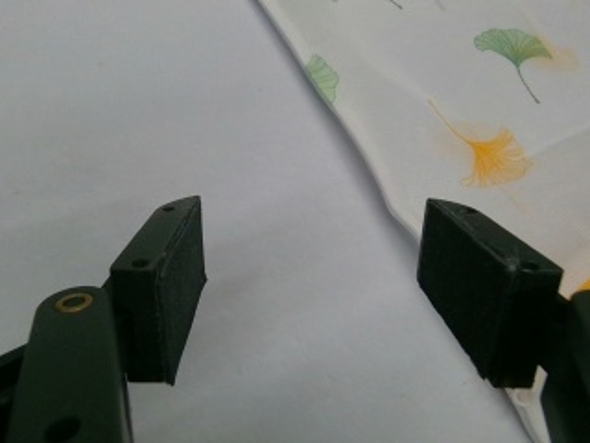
Out of point (x=11, y=39) and the bag at (x=526, y=111), the one further from the camera is the bag at (x=526, y=111).
The distance separating the bag at (x=526, y=111) and point (x=393, y=224) is roughly 12.6 centimetres.
Measured from the camera, point (x=585, y=399) is 5.9 centimetres away.
The distance between the camera and point (x=533, y=403) comes out to 15.3 centimetres.
In this photo, of point (x=8, y=137) and point (x=194, y=30), the one closer to the camera is point (x=8, y=137).
Along the camera's viewing axis, point (x=56, y=159) is 14.7 centimetres out.
The image puts point (x=393, y=224) at a depth of 17.5 centimetres.
